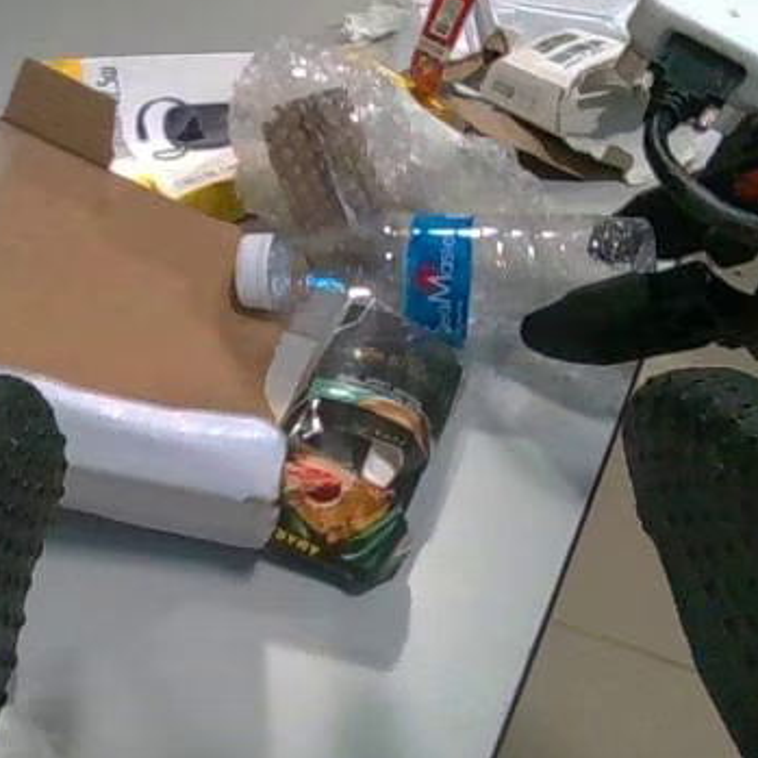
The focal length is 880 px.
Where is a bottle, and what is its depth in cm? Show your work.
Pixel: (459, 272)
Edges: (235, 277), (593, 282)
Apparent span = √((593 - 235)² + (282 - 277)²) = 358 px
Real span ≈ 12.2 cm
Depth = focal length × real span / apparent span = 880 × 12.2 / 358 = 30.0 cm
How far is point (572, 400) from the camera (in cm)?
30.3
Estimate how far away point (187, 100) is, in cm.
41.3
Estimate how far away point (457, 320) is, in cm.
29.5
